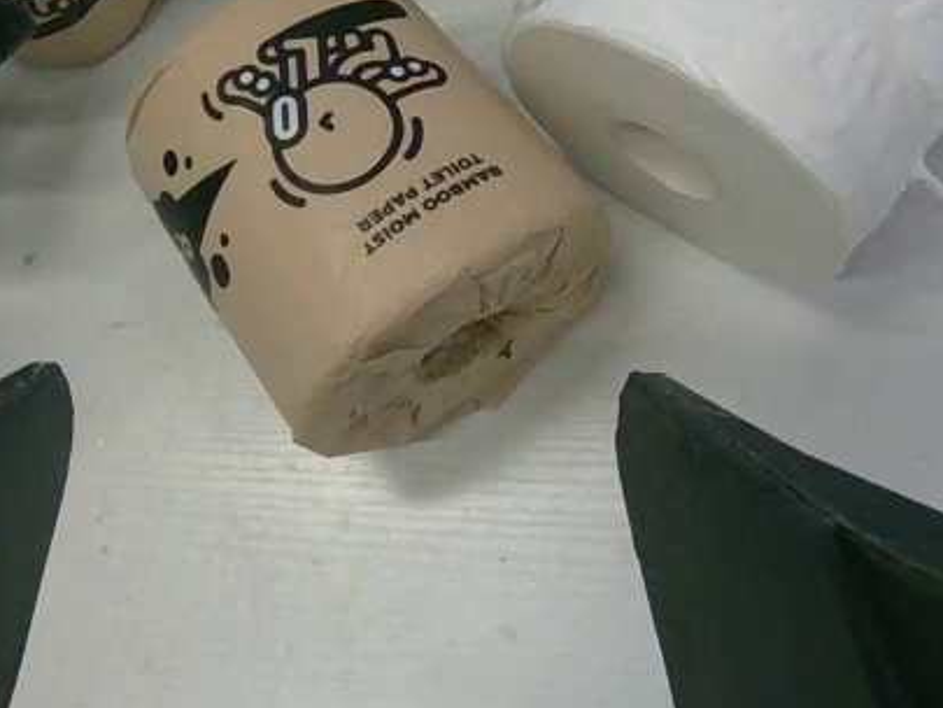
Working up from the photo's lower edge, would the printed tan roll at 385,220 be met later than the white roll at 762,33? No.
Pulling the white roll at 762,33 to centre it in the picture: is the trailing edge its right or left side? Right.
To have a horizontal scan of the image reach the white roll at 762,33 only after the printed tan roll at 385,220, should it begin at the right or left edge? Left.
